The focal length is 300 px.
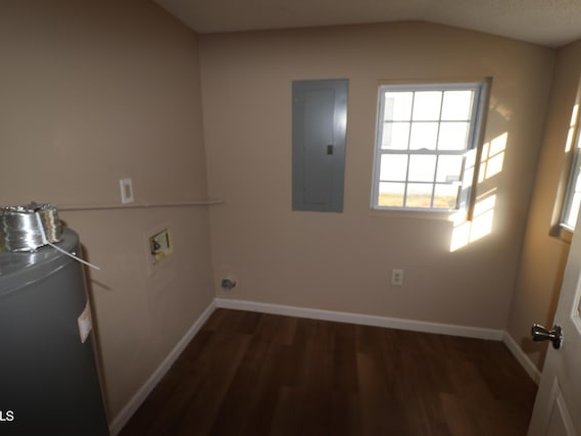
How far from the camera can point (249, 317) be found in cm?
260

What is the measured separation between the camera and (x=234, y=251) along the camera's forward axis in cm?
259

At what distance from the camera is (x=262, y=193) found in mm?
2402

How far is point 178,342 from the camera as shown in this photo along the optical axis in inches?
84.2

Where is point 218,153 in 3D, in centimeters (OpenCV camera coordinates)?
(-59, -52, 240)

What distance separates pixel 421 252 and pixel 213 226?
1.69m

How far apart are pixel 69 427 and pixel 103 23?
157 centimetres

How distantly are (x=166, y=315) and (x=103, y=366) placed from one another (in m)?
0.55

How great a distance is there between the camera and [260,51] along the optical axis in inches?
84.6

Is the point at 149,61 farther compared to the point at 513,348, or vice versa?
the point at 513,348

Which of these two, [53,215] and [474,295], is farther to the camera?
[474,295]

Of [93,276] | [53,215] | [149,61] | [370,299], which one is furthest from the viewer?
[370,299]

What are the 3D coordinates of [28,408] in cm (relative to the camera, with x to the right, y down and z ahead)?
(-56, 40, 63)

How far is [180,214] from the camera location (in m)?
2.08

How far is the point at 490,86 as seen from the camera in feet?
6.37

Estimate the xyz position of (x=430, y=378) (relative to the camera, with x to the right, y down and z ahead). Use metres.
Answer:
(0.91, 1.04, 1.94)

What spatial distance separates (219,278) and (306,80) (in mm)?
1794

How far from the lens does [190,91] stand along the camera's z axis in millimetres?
2132

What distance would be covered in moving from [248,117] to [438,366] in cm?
223

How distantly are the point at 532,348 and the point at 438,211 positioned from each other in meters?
1.06

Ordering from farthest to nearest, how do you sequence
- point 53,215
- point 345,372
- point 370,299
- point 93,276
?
point 370,299
point 345,372
point 93,276
point 53,215

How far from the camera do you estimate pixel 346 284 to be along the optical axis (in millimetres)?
2461

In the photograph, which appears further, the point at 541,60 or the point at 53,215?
the point at 541,60
